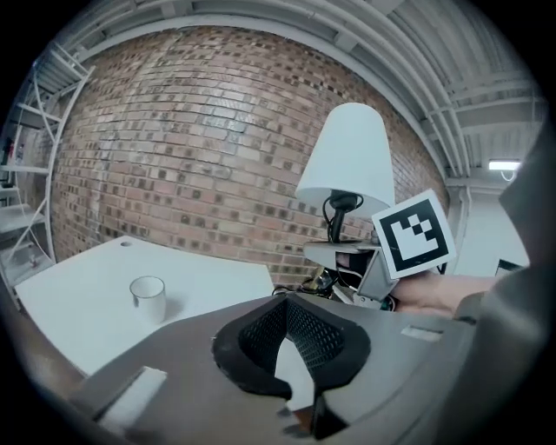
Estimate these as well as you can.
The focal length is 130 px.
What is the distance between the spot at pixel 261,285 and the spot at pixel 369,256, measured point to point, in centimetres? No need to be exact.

I get 46 centimetres.

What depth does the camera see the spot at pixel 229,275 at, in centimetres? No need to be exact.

About 49 centimetres.

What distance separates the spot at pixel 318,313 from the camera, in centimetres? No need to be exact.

Estimated at 7 centimetres.

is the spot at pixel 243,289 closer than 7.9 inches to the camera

no

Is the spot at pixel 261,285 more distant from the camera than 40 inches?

no

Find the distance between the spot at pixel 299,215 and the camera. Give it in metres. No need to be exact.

Depth: 0.69 metres.

